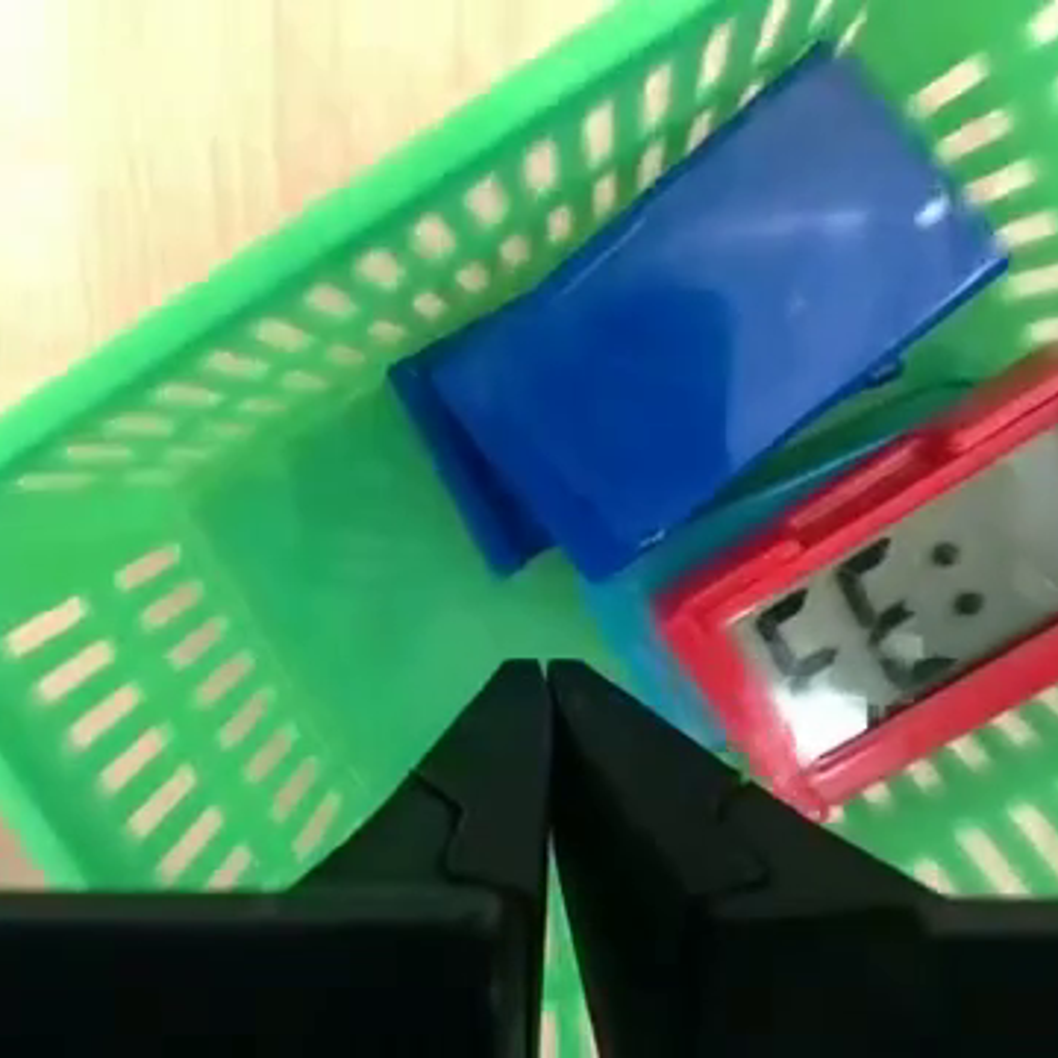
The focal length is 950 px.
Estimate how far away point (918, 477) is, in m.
0.11
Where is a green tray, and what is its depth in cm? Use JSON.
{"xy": [92, 504], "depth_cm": 13.3}
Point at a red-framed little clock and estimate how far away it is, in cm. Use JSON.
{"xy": [947, 601], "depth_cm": 11.3}
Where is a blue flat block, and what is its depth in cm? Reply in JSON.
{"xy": [709, 295], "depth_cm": 11.2}
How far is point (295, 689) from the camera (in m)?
0.16
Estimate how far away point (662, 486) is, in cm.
11.6
